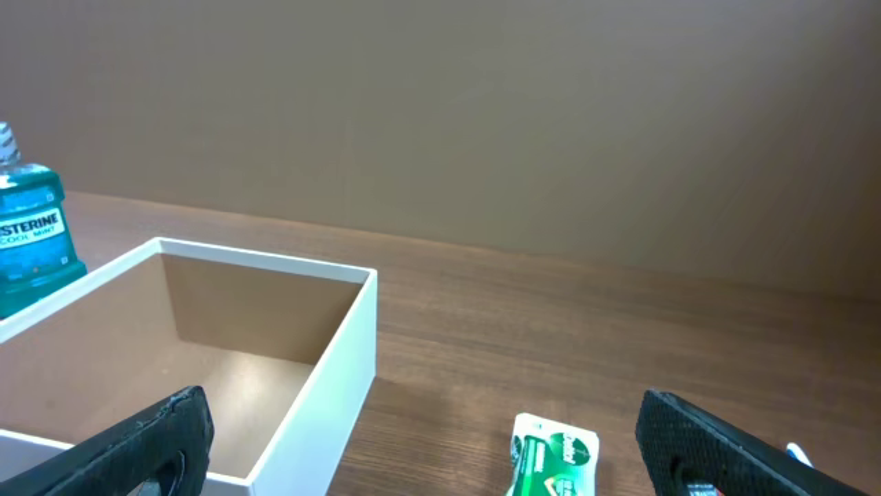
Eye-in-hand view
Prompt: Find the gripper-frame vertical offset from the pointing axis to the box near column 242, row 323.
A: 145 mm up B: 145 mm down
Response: B

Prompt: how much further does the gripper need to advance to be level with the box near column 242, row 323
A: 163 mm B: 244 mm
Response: B

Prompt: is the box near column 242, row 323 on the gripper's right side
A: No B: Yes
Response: A

